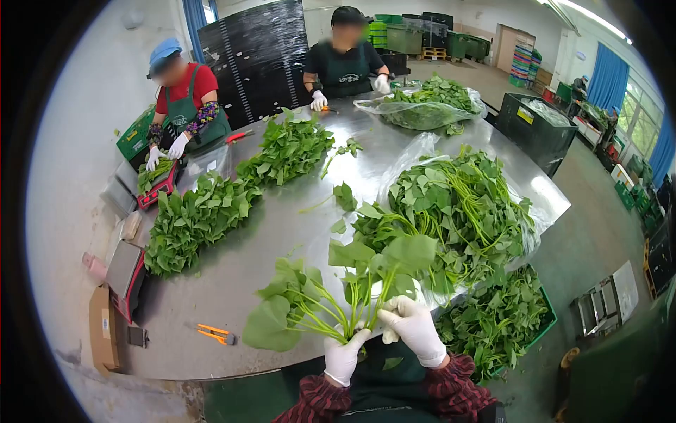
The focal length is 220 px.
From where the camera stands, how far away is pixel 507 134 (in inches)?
39.30

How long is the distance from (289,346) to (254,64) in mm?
2701

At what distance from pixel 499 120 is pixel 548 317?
1.157 meters

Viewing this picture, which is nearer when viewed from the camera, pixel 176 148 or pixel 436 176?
pixel 436 176

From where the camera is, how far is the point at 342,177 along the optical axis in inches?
159.06

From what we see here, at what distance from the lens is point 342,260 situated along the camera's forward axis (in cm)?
38.8

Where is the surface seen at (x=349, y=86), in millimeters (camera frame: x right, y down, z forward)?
(-48, -877, 1201)

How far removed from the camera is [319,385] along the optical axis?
11.33 inches

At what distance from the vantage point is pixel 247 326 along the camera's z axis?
0.884 feet

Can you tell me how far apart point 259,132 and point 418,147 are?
870 millimetres

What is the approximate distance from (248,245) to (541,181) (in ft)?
4.310

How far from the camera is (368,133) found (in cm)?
111.8

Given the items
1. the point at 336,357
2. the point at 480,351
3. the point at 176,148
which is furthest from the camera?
the point at 176,148

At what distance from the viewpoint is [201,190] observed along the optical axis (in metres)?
0.593

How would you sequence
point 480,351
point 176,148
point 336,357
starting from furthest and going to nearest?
point 176,148, point 480,351, point 336,357

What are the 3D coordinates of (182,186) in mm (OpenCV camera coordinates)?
(-984, -204, 907)

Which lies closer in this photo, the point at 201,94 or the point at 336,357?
the point at 336,357

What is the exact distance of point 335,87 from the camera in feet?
3.853

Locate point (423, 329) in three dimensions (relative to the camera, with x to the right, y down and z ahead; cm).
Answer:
(10.0, 16.2, 28.9)

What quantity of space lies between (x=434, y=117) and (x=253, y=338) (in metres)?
1.025

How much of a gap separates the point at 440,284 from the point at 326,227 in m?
0.377

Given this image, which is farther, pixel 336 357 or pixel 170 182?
pixel 170 182

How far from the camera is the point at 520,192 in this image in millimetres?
692
